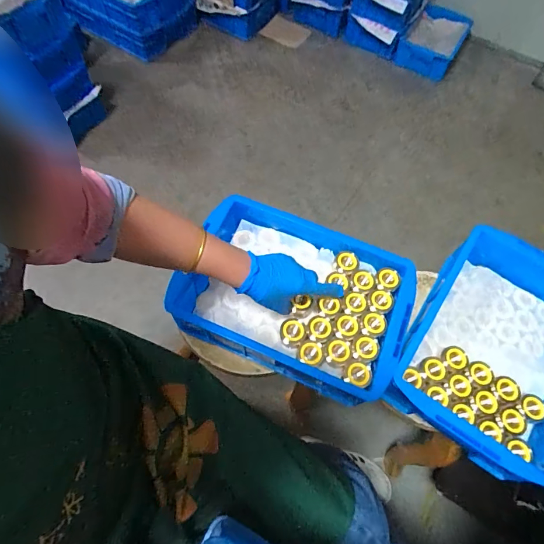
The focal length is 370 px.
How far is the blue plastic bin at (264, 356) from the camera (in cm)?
62.4
